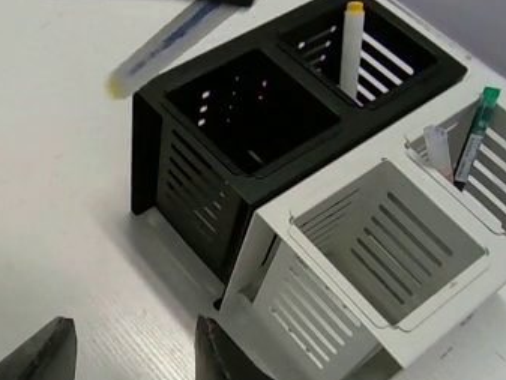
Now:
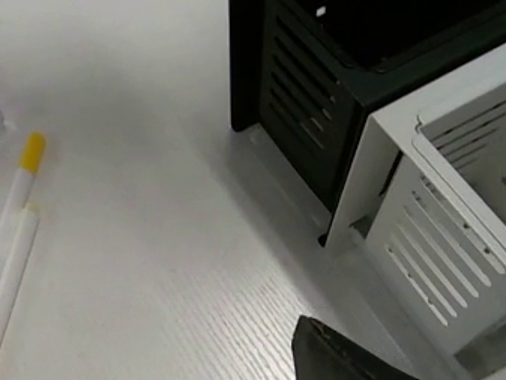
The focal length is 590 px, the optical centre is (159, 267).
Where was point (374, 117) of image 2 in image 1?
[258, 213]
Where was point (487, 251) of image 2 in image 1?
[344, 307]
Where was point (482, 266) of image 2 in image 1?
[344, 321]
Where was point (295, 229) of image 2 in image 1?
[193, 297]
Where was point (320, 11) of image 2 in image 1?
[201, 122]
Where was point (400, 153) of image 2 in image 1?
[277, 237]
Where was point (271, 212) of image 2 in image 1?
[172, 284]
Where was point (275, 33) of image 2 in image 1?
[172, 142]
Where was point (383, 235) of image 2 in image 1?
[267, 299]
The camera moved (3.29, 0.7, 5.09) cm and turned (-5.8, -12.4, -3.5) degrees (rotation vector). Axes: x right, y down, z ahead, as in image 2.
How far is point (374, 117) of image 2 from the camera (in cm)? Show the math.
In image 1: (258, 213)
Lens distortion: small
Corrected for the turn = (258, 213) rotated by (5.8, 12.4, 3.5) degrees = (404, 157)
Disparity in y = 157 − 117 = 40 px
Pixels from centre = 157 − 267 = -110 px
Depth = (focal length × move down − pixels from centre × move ahead) ÷ disparity = (590 × 0.7 − (-110) × 5.09) ÷ 40 = (413 − (-559.9)) ÷ 40 = 972.9 ÷ 40 = 24.3 cm
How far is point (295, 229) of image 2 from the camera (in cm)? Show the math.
In image 1: (193, 297)
Lens distortion: small
Corrected for the turn = (193, 297) rotated by (5.8, 12.4, 3.5) degrees = (325, 243)
Disparity in x = 325 − 295 = 30 px
Pixels from centre = 325 − 159 = 166 px
Depth = (focal length × move right − pixels from centre × move ahead) ÷ disparity = (590 × 3.29 − 166 × 5.09) ÷ 30 = (1941.1 − 844.94) ÷ 30 = 1096.16 ÷ 30 = 36.5 cm
